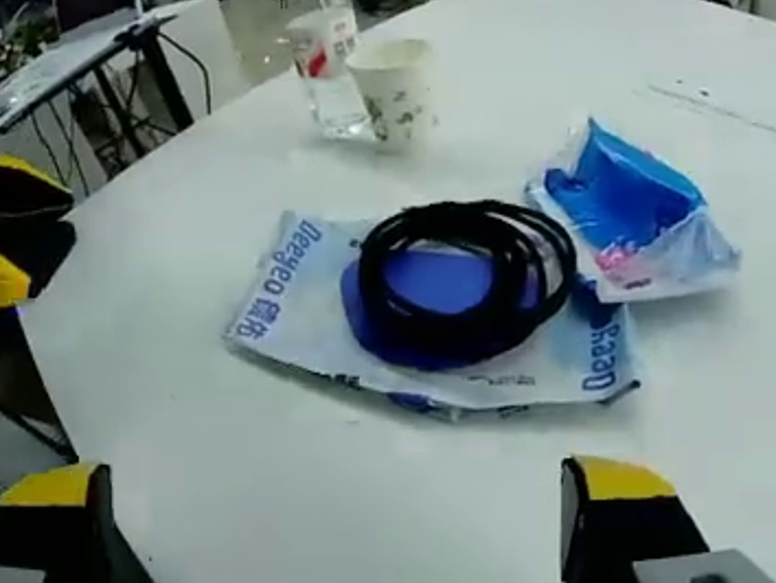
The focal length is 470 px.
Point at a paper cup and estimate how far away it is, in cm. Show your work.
Pixel: (393, 93)
Opposite edges: (362, 95), (426, 95)
Apparent size = 426 - 362 = 64 px
Actual size ≈ 4.7 cm
Depth = focal length · actual size / apparent size = 470 · 4.7 / 64 = 34.5 cm
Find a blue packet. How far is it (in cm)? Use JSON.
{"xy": [303, 303], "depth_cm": 26.0}
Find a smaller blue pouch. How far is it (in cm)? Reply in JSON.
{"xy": [621, 204], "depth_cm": 22.6}
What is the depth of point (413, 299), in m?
0.235
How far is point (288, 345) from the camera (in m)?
0.239
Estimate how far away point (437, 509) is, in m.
0.166
